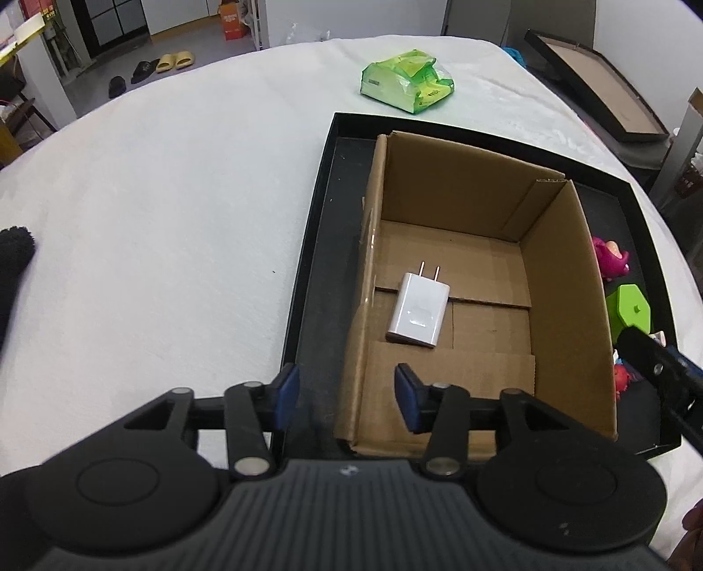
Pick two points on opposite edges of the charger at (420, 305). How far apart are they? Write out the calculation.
Real size ≈ 4.7 cm
Endpoints: (410, 344), (428, 278)
Apparent size = √((428 - 410)² + (344 - 278)²) = 68 px
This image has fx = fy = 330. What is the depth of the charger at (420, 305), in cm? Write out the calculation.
Depth = focal length × real size / apparent size = 330 × 4.7 / 68 = 22.8 cm
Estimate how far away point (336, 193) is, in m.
0.29
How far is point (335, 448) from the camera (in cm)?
20.0
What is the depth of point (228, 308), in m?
0.24
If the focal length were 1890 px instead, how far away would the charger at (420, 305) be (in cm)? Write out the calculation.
Depth = focal length × real size / apparent size = 1890 × 4.7 / 68 = 130.6 cm
